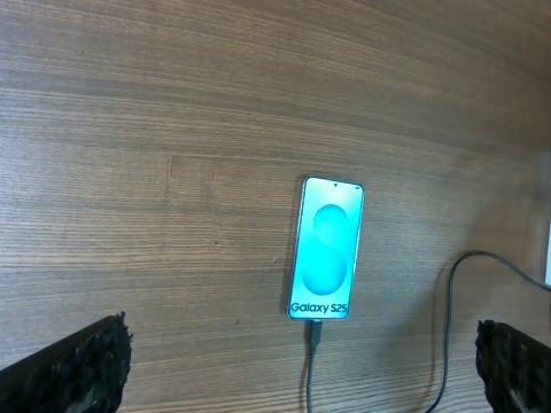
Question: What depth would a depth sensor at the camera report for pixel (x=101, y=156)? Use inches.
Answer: 12.8

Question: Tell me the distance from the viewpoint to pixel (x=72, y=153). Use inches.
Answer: 12.5

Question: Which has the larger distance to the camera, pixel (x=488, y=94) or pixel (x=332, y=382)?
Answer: pixel (x=488, y=94)

